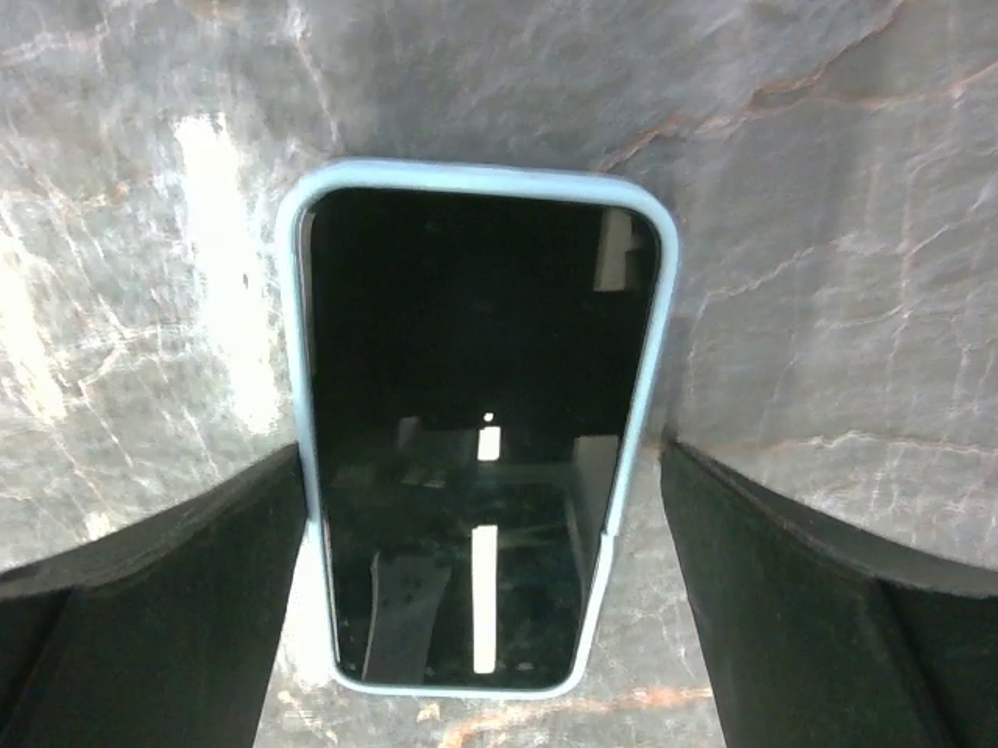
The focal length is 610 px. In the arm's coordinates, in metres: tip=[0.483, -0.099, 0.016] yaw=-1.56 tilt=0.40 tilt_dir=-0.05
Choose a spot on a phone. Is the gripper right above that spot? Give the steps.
Phone: at (476, 310)
Where the gripper would land: (488, 460)
Gap right in the picture ≈ -0.003 m
Gap up in the picture ≈ 0.040 m
Picture right, in the arm's axes = (cos(yaw), sin(yaw)) = (cos(-1.56), sin(-1.56)) = (0.011, -1.000)
Picture up, in the arm's axes = (-sin(yaw), cos(yaw)) = (1.000, 0.011)
Move = gap right · picture right + gap up · picture up = -0.003 · (0.011, -1.000) + 0.040 · (1.000, 0.011) = (0.040, 0.003) m
Goal = tip + move = (0.483, -0.099) + (0.040, 0.003) = (0.523, -0.096) m
Distance to move = √(0.040² + 0.003²) = 0.040 m
Lined up (within 0.02 m)? 0.040 ≥ 0.02, so no
